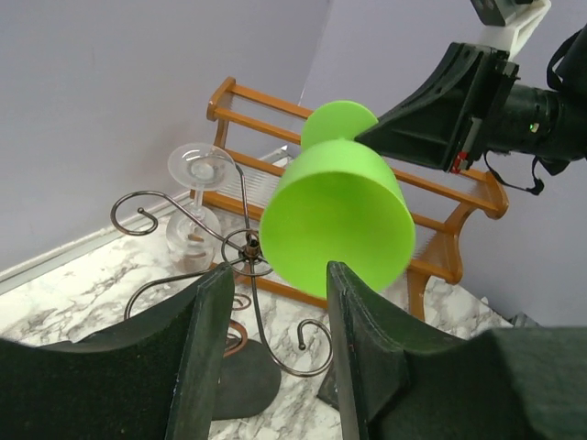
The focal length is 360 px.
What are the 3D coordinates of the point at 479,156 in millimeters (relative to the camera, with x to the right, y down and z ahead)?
(154, -58, 301)

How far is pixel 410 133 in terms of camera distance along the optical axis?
309 mm

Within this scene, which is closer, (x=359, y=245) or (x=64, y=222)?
(x=359, y=245)

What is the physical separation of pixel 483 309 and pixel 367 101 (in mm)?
556

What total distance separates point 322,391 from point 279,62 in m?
0.675

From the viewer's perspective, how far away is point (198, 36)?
23.36 inches

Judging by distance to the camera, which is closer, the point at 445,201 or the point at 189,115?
the point at 189,115

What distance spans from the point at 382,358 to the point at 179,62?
648 mm

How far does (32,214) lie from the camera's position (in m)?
0.564

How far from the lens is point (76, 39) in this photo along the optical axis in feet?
1.498

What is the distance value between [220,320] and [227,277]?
0.056 feet

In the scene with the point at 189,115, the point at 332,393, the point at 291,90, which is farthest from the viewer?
the point at 291,90

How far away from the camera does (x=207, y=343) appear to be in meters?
0.106

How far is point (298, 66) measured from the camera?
861 millimetres

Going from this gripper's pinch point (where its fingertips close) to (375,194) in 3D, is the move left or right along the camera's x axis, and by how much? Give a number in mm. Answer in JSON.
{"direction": "right", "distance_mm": 47}

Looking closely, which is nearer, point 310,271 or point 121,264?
point 310,271

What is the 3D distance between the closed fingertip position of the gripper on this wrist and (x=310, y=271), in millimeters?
67

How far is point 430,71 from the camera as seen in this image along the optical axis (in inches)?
29.24

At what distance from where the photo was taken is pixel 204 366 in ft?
0.332

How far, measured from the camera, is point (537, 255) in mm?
759

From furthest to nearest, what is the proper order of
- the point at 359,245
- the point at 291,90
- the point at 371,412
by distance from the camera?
1. the point at 291,90
2. the point at 359,245
3. the point at 371,412

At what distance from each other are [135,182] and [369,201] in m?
0.619

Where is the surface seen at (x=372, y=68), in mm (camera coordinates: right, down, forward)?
(173, -356, 813)

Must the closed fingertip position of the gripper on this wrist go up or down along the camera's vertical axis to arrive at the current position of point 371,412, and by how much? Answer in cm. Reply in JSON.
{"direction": "down", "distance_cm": 1.9}

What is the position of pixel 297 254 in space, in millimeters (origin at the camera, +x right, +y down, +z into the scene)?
(0, 17, 209)

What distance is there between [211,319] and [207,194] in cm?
51.4

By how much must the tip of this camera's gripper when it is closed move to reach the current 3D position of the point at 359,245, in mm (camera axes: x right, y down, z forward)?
(42, -7, 50)
